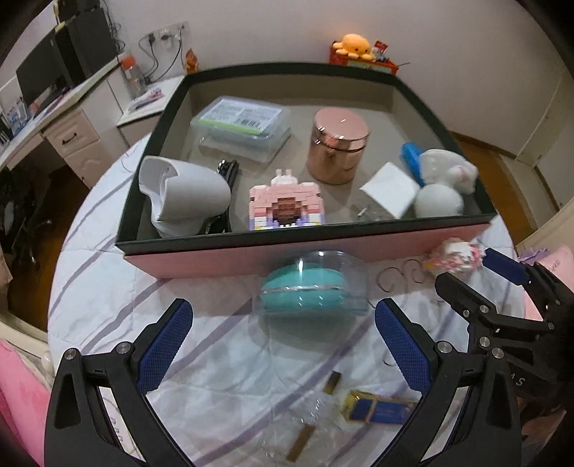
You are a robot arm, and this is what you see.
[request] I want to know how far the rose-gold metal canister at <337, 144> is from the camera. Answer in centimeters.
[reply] It's 14.6 cm away.
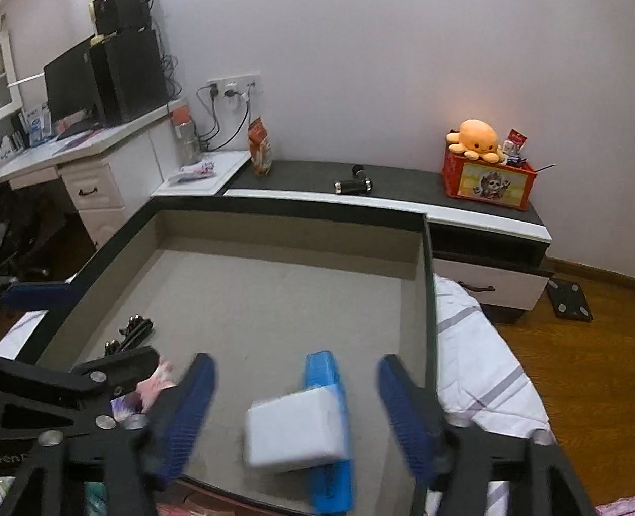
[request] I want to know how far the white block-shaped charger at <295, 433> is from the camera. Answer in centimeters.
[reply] It's 14.7 cm away.
